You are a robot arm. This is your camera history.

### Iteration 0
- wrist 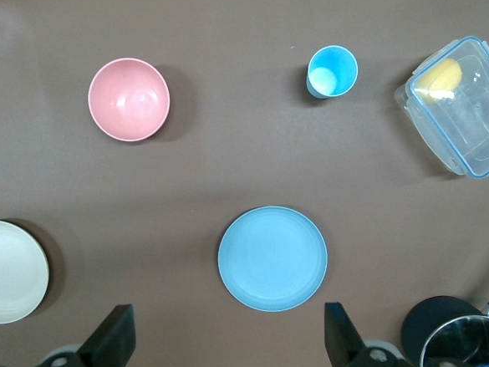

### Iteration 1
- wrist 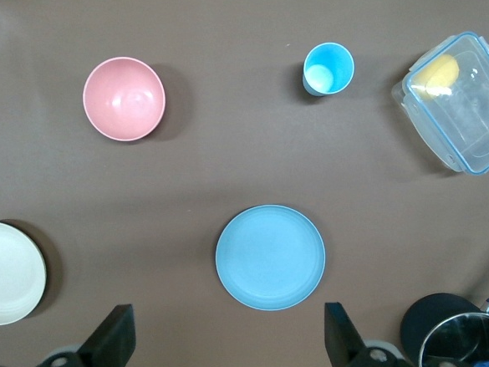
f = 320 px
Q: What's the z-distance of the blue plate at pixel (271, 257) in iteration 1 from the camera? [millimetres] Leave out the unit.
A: 604
